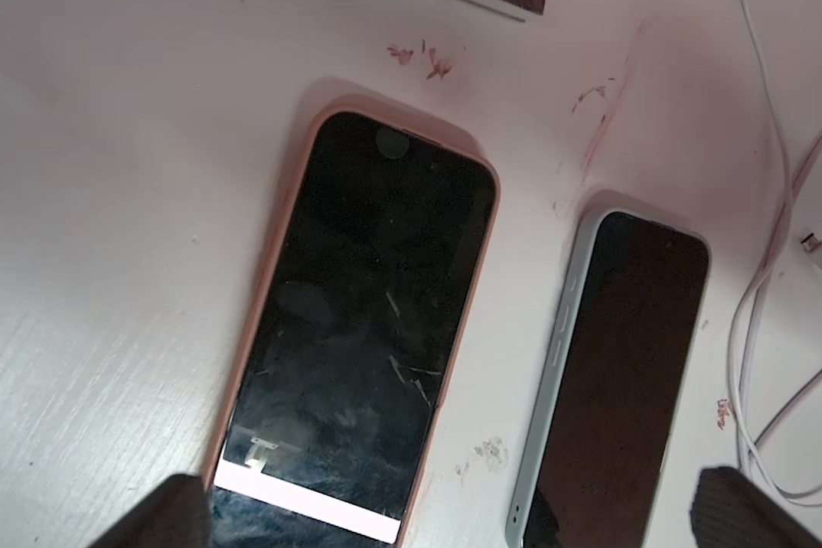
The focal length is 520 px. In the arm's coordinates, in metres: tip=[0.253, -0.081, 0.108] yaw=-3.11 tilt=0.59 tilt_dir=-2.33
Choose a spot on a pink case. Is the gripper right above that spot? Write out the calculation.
Pink case: pixel (358, 343)
Going straight down, the gripper lands at: (336, 339)
Offset right in the picture ≈ 0.008 m
Offset up in the picture ≈ -0.002 m
Picture right, in the arm's axes = (cos(yaw), sin(yaw)) = (cos(-3.11), sin(-3.11)) = (-1.000, -0.032)
Picture up, in the arm's axes = (-sin(yaw), cos(yaw)) = (0.032, -1.000)
Move = offset right × picture right + offset up × picture up = 0.008 × (-1.000, -0.032) + (-0.002) × (0.032, -1.000) = (-0.008, 0.002) m
Target = tip + move = (0.253, -0.081) + (-0.008, 0.002) = (0.245, -0.079) m
Length of the move = √((-0.008)² + 0.002²) = 0.008 m
Lined up (within 0.02 m)? 0.008 < 0.02, so yes
